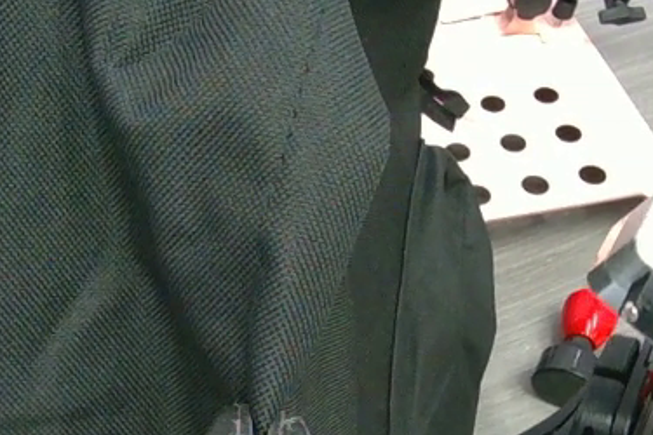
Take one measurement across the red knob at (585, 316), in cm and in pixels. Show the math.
True size ~ 3.4 cm
Endpoints: (564, 308), (615, 328)
Apparent size = sqrt((615 - 564)**2 + (328 - 308)**2) = 55 px
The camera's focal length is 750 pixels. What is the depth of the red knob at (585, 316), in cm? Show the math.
Distance from the camera = focal length * true size / apparent size = 750 * 3.4 / 55 = 46.4 cm
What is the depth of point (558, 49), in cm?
60.4
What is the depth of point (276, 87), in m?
0.13
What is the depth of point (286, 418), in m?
0.13
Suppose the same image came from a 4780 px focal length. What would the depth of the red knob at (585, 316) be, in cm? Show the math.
Distance from the camera = focal length * true size / apparent size = 4780 * 3.4 / 55 = 295.5 cm
